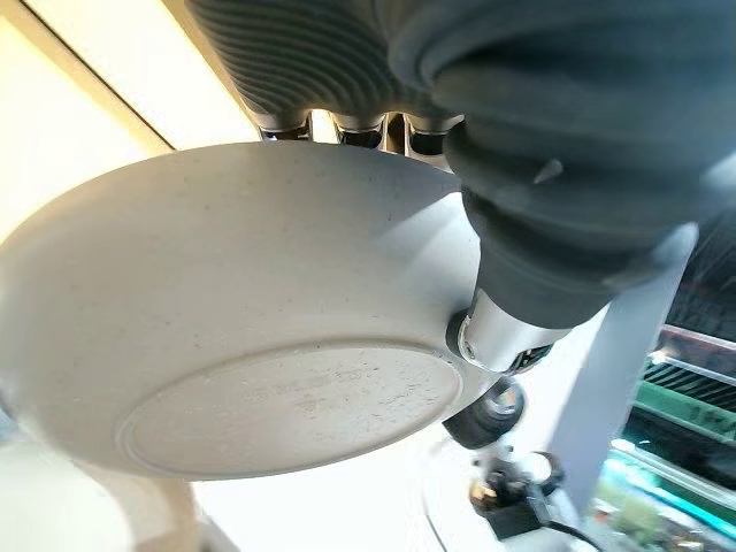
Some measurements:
Does the spot at pixel (533, 347) fall at a range of less than 5.9 centimetres from the camera?
A) Yes
B) No
Answer: B) No
Farther one, the spot at pixel (77, 360) or the spot at pixel (469, 378)?
A) the spot at pixel (77, 360)
B) the spot at pixel (469, 378)
Answer: B) the spot at pixel (469, 378)
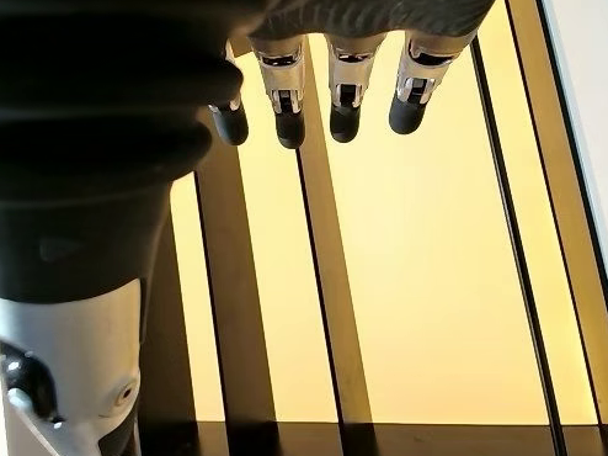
Does the spot at pixel (129, 240) fall at a range of less than 10 centimetres from the camera?
A) Yes
B) No
Answer: A) Yes
